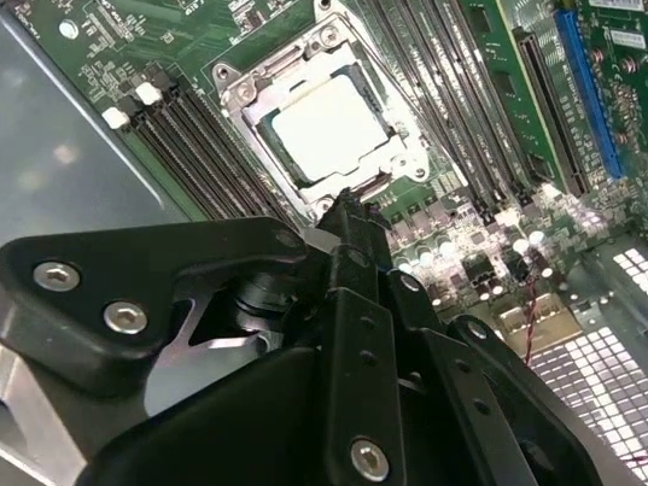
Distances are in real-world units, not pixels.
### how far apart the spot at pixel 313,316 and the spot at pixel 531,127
~16.0 centimetres

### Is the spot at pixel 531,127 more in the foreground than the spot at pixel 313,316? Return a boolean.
False

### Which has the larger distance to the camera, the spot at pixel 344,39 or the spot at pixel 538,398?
The spot at pixel 344,39

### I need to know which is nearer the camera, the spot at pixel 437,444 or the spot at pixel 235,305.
The spot at pixel 437,444

